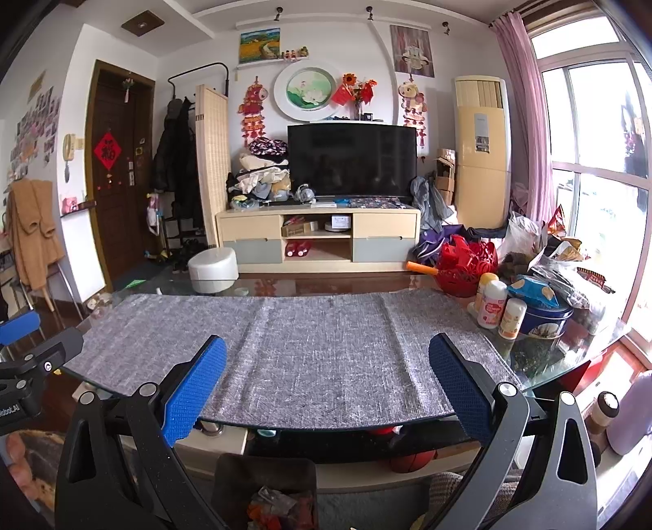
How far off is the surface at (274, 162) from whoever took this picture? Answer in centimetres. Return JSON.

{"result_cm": 187}

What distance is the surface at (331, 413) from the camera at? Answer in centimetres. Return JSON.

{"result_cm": 32}

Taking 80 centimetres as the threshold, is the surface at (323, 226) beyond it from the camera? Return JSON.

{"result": true}

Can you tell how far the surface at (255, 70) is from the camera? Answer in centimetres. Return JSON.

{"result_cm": 172}

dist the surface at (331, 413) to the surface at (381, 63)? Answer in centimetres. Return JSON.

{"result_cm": 254}

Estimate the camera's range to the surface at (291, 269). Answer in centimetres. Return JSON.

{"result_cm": 185}

